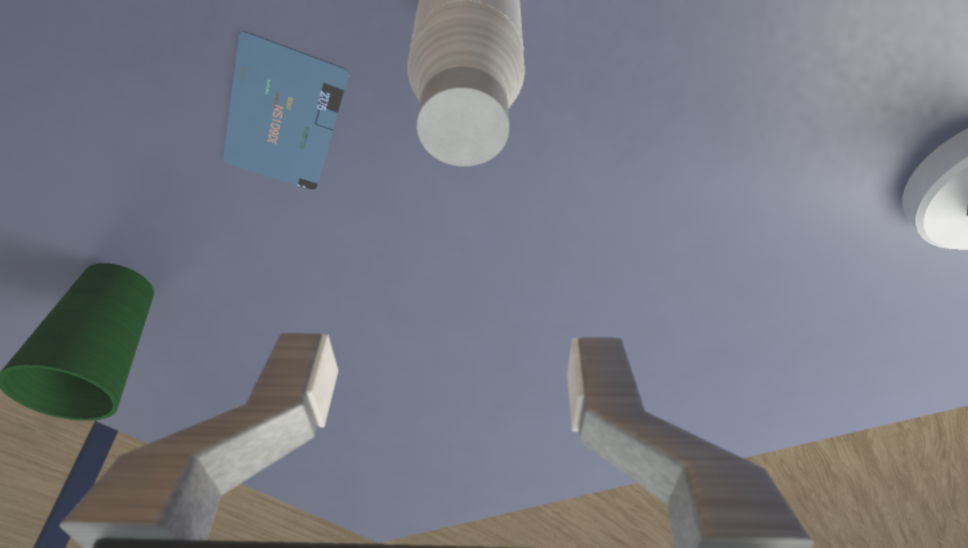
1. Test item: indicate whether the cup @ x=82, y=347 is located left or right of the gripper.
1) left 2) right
1
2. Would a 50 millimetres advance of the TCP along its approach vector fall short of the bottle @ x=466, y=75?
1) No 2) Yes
2
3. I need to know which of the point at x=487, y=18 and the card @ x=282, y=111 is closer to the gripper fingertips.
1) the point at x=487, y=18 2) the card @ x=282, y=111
1
